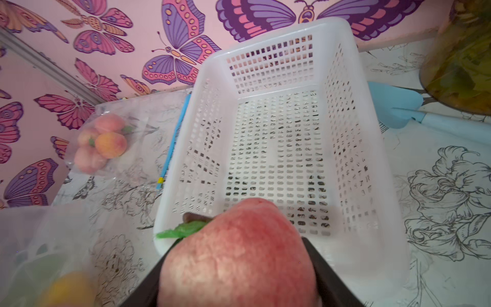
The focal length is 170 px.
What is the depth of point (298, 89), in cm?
36.9
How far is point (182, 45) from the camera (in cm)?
45.3
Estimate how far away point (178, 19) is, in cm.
39.9
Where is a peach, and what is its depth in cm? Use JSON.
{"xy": [238, 255], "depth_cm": 5.3}
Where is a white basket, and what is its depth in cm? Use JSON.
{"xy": [265, 66], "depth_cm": 35.2}
